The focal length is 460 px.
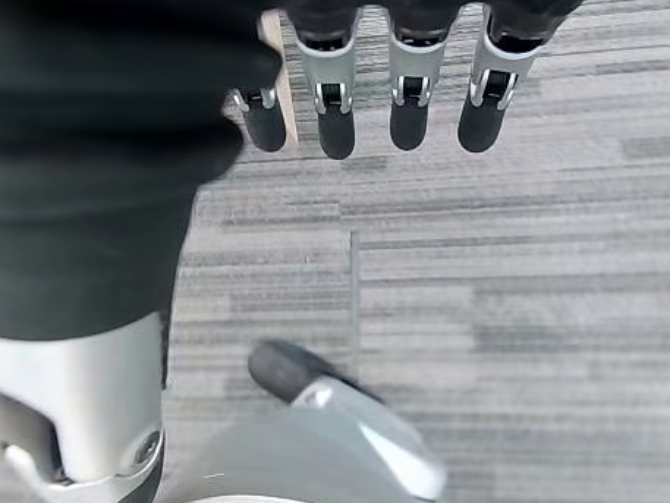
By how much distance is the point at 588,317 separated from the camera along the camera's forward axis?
51.8 cm

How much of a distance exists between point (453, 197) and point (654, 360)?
273 mm

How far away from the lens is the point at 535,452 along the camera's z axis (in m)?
0.495

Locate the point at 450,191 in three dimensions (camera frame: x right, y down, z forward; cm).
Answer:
(13.9, -7.2, 56.0)

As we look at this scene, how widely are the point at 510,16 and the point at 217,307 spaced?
51.2 centimetres

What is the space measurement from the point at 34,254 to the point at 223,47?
1.40 inches

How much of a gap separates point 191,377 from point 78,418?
1.686ft

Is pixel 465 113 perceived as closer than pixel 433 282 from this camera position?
Yes

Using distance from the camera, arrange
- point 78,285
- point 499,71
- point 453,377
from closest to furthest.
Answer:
1. point 78,285
2. point 499,71
3. point 453,377

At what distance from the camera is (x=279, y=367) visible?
53.4 cm

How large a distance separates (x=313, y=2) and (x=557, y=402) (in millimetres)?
530

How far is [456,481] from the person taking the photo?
49.3 centimetres

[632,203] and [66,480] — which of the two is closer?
[66,480]

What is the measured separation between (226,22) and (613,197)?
0.585 m

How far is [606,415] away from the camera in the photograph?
498mm

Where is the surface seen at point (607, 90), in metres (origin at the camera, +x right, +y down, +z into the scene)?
(0.327, -0.194, 0.567)

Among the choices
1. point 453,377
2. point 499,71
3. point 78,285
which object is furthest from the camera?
point 453,377

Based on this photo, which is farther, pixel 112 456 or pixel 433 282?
pixel 433 282

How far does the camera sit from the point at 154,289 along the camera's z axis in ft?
0.236

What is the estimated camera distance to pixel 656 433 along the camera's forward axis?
490mm

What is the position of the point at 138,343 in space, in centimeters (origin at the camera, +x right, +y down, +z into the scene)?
(-3.1, 1.5, 7.2)

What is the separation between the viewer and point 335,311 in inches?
21.41

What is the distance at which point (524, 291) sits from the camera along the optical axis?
1.734ft
